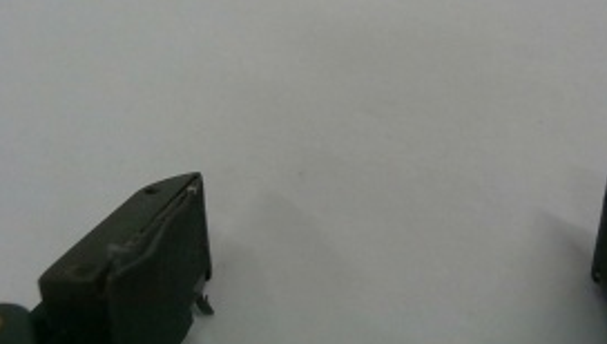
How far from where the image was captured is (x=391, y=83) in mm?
129

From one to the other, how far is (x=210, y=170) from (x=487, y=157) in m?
0.07

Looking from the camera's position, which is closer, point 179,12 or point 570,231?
point 570,231

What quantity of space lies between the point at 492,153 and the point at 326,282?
2.06 inches

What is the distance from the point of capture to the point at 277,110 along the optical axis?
4.98 inches

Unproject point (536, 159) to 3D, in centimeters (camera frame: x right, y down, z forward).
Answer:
(5.9, -0.3, 11.6)

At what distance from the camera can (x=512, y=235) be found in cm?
10.7

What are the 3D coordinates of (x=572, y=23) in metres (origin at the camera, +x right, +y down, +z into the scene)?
(0.080, -0.045, 0.136)

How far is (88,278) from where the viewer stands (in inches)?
2.32

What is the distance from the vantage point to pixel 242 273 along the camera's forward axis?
0.11m

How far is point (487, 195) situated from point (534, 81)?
39mm

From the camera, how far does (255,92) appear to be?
0.427 feet

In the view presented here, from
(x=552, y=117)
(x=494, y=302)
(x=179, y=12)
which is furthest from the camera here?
(x=179, y=12)

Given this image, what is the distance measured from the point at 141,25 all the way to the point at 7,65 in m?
0.04

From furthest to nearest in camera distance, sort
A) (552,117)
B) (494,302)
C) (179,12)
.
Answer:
(179,12)
(552,117)
(494,302)

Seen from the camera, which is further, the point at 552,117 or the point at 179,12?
the point at 179,12

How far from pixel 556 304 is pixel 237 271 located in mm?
70

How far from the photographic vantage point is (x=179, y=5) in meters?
0.15

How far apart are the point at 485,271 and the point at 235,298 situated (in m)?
0.06

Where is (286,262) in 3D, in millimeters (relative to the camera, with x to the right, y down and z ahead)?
(-3, 20, 108)

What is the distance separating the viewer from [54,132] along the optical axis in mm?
129

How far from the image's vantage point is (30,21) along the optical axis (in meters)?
0.15

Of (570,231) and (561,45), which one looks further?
(561,45)
